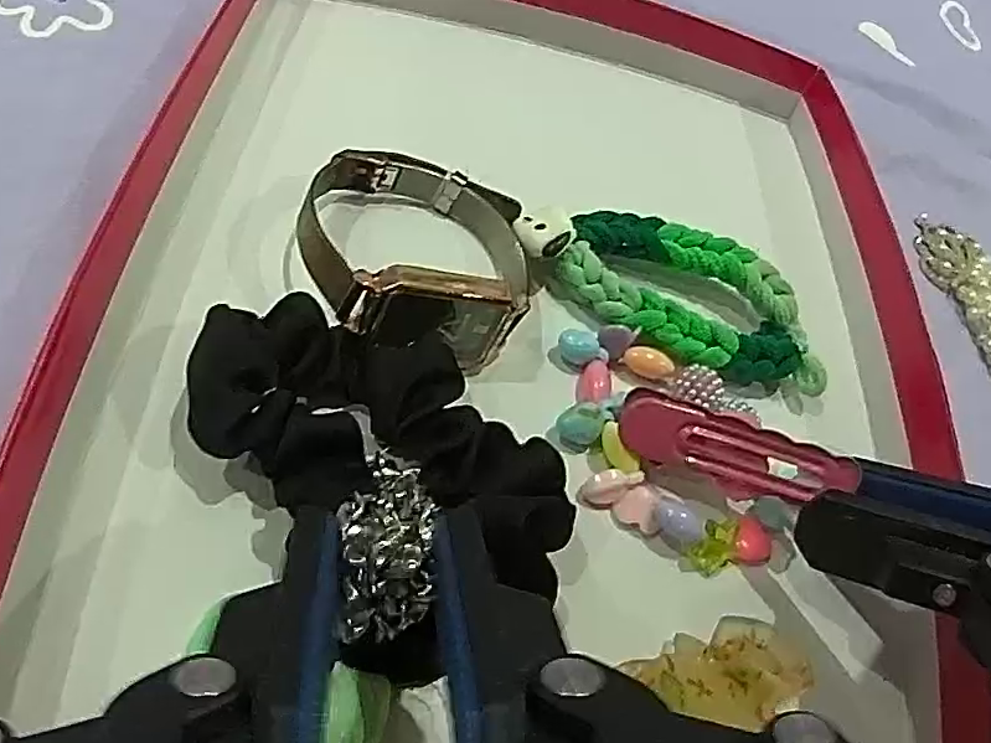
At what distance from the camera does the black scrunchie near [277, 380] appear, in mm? about 150 millimetres
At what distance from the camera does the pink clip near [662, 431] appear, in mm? about 164 millimetres
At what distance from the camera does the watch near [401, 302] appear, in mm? about 163 millimetres
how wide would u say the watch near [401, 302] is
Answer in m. about 0.060 metres
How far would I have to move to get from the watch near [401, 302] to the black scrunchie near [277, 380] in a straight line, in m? about 0.032 metres
